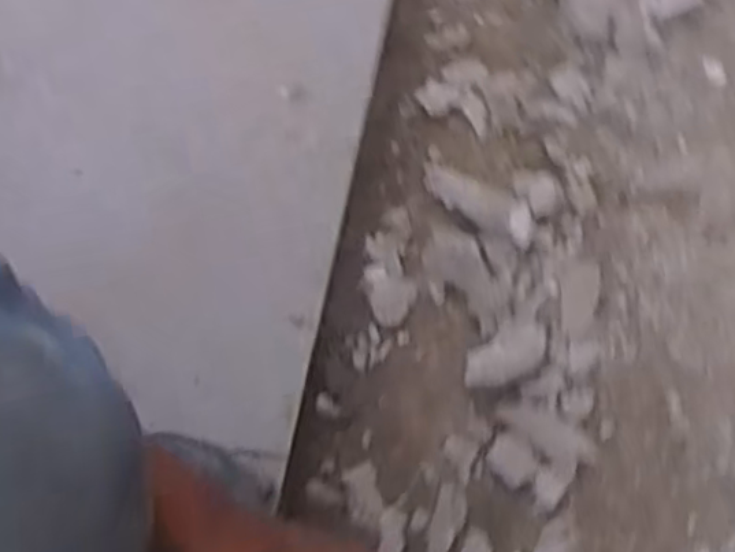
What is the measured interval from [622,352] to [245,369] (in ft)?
0.83

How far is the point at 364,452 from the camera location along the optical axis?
0.61 meters

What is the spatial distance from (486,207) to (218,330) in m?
0.20

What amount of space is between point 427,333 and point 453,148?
0.14 meters

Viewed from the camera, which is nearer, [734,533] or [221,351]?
[734,533]

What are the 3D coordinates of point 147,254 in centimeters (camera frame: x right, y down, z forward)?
(-14.9, -1.6, 62.8)

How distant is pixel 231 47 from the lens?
66.6 cm

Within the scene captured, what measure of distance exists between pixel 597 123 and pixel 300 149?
8.72 inches

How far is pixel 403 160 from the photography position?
65.9cm

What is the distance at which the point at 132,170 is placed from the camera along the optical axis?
2.129 ft

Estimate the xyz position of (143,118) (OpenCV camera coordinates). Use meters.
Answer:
(-0.161, -0.115, 0.657)

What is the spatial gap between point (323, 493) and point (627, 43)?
1.283 feet

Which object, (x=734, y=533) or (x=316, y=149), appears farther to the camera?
(x=316, y=149)

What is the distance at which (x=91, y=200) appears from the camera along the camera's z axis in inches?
25.32

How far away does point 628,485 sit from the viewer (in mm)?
569

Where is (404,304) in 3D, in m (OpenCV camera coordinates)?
(0.027, 0.020, 0.631)

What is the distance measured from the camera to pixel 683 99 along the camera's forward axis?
0.63 metres

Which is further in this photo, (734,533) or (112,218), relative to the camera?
(112,218)

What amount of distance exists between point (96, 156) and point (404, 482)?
31.6 centimetres

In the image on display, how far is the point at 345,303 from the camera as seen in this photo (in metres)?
0.63

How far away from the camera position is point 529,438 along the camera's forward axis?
583 millimetres
